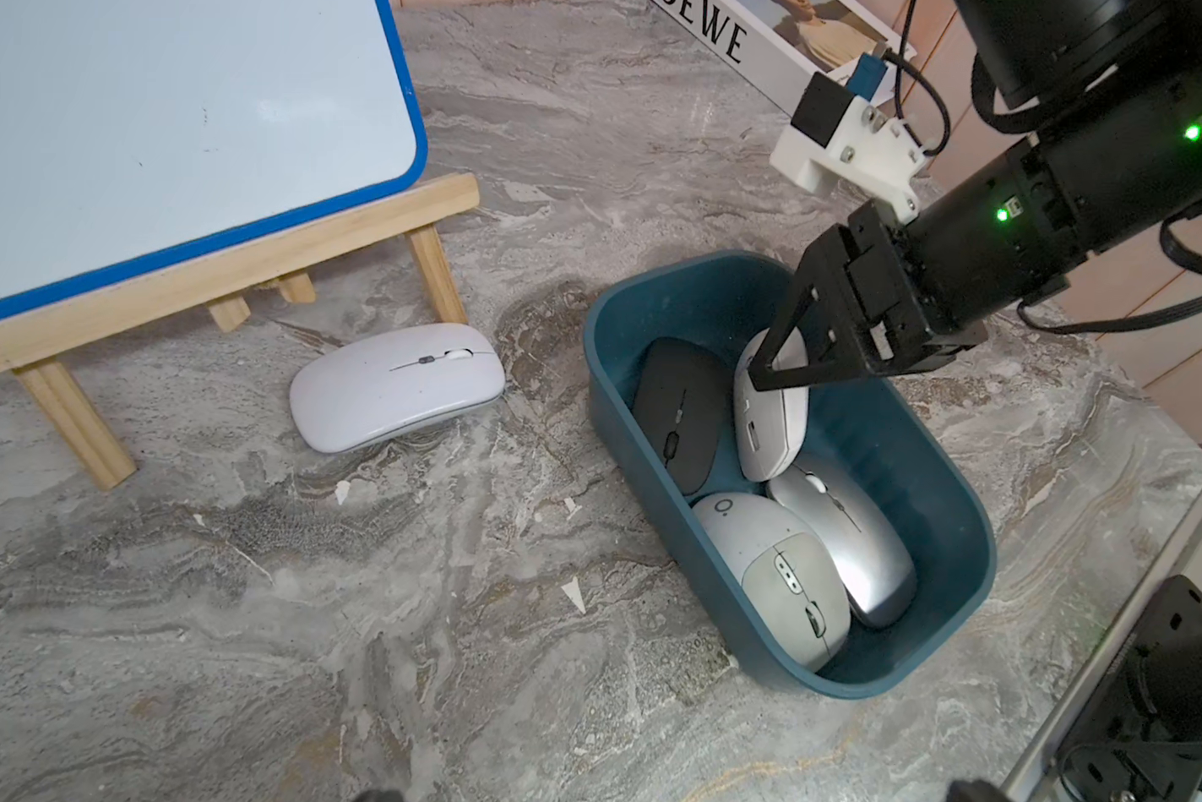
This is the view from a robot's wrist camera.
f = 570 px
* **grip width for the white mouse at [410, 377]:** 5.7 cm.
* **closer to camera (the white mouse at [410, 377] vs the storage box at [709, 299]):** The white mouse.
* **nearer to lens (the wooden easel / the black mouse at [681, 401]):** The wooden easel.
